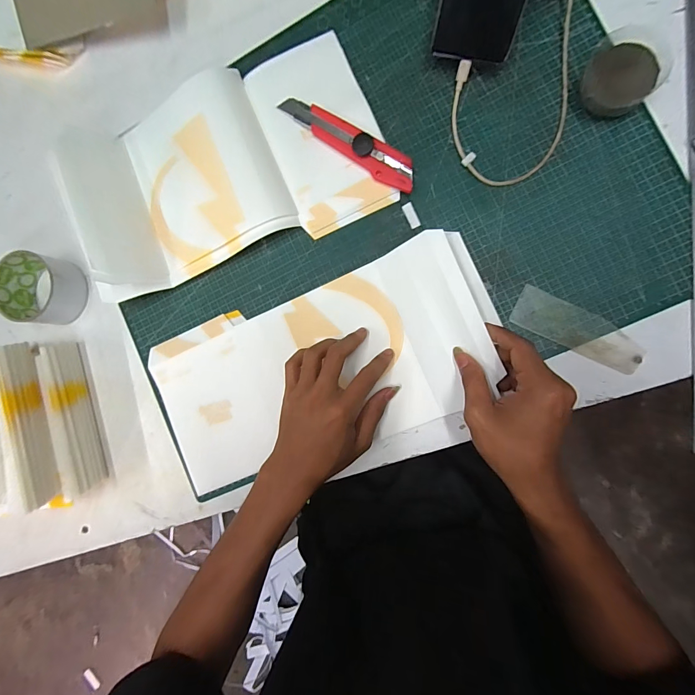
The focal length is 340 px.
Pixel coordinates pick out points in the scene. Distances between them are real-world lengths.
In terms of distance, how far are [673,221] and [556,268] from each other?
0.109 metres

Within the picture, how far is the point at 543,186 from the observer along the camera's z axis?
343 mm

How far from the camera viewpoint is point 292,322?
14.83 inches

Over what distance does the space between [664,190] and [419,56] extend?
279 mm

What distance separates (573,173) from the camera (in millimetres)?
338

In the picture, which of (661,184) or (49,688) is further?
(49,688)

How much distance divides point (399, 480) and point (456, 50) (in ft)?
1.569

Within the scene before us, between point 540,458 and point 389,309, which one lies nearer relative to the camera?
point 540,458

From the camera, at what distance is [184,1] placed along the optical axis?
0.410m

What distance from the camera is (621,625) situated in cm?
27.3

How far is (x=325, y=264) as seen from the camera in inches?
14.98

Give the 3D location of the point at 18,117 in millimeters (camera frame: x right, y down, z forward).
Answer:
(-433, -302, 452)

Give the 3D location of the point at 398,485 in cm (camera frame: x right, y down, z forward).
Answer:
(6.7, 18.0, 44.8)

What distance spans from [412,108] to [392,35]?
8.4 cm

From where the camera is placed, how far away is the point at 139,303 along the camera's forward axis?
410 millimetres

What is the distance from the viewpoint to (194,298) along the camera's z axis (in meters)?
0.404

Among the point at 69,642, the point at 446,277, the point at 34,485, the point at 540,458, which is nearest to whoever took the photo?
the point at 540,458

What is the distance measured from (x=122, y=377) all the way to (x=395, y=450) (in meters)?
0.343

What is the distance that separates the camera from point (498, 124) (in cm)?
35.2

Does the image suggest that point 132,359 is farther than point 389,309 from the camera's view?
Yes

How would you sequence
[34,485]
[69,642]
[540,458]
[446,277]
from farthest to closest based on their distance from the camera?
[69,642] → [34,485] → [446,277] → [540,458]

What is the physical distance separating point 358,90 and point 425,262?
0.684 feet

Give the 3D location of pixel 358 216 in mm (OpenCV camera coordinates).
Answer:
(12, -141, 372)
